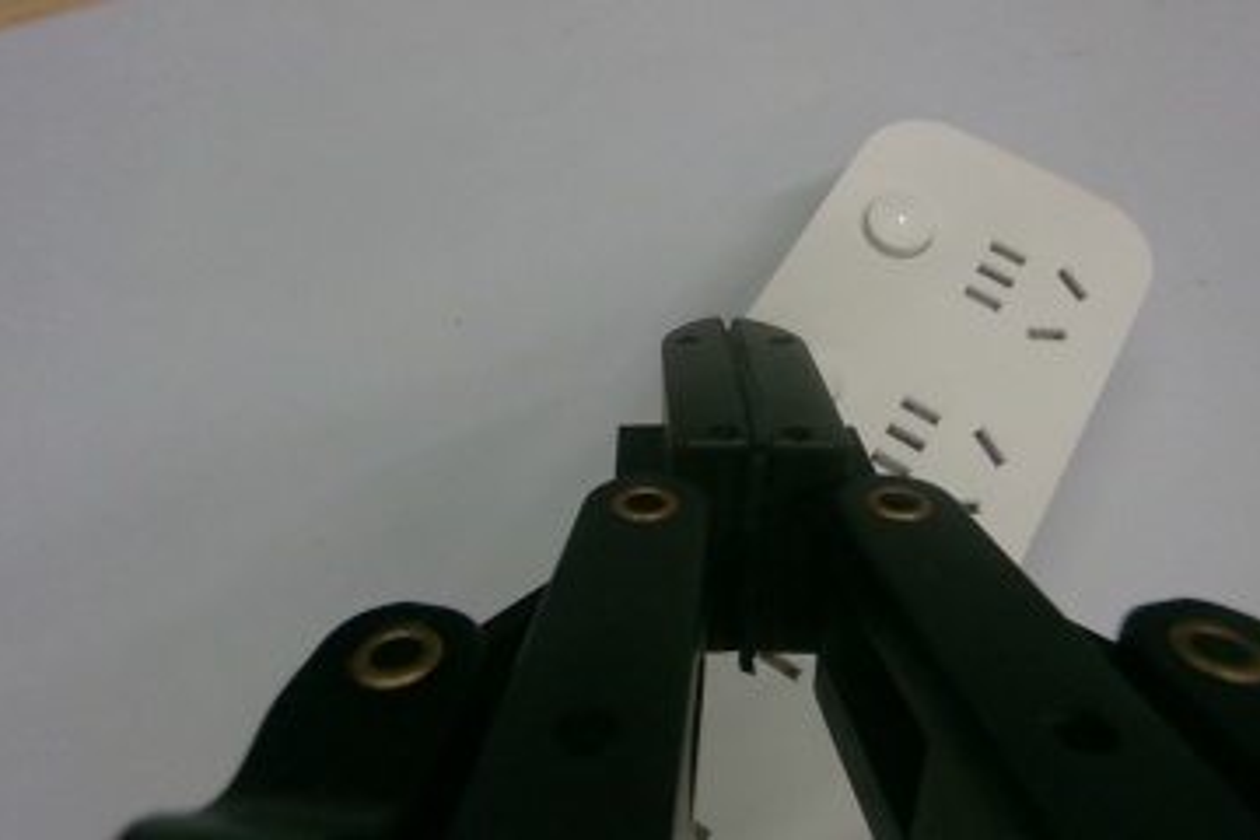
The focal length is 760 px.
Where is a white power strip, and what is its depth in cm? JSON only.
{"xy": [960, 281], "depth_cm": 15.9}
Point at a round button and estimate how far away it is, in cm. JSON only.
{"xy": [901, 215], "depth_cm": 16.3}
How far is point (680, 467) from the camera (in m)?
0.085
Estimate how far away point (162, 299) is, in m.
0.190
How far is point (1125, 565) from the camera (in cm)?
16.7
